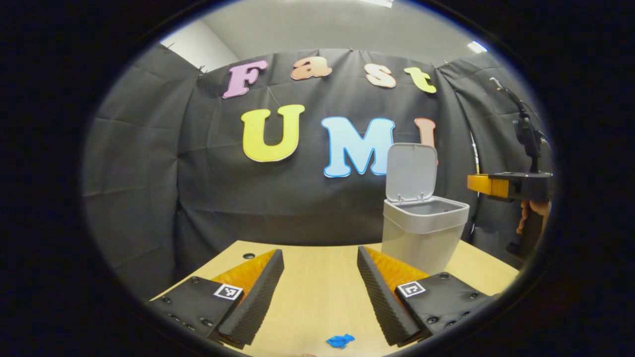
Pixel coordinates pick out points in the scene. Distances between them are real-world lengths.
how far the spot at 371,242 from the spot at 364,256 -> about 76.9 cm
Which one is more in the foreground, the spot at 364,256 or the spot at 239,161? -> the spot at 364,256
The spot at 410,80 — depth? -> about 71.9 cm
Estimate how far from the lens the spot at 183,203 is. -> about 80.9 cm
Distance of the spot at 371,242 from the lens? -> about 78.2 cm
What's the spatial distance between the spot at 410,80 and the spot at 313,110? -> about 76.4 cm
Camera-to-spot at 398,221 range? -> about 37.8 cm
